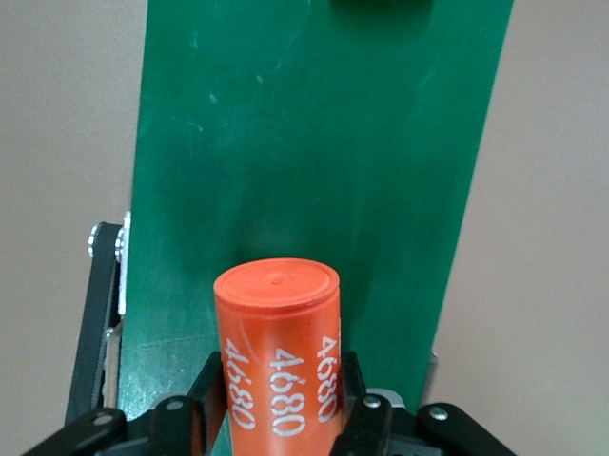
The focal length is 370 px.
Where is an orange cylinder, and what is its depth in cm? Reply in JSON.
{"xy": [278, 304], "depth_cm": 11.5}
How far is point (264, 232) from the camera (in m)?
0.163
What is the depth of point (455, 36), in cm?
15.6
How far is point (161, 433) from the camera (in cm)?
9.6
